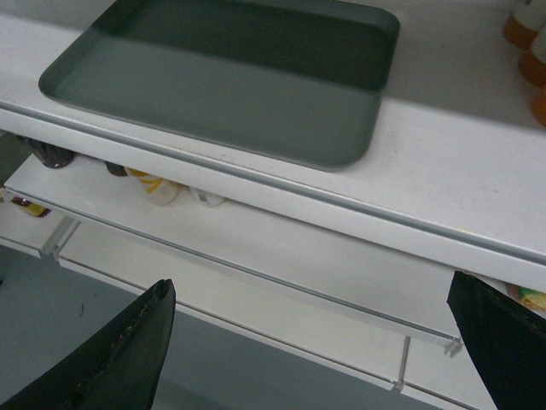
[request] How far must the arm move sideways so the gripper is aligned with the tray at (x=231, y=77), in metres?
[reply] Left 0.068 m.
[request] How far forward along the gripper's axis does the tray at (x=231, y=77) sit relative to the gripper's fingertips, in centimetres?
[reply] 32.9 cm.
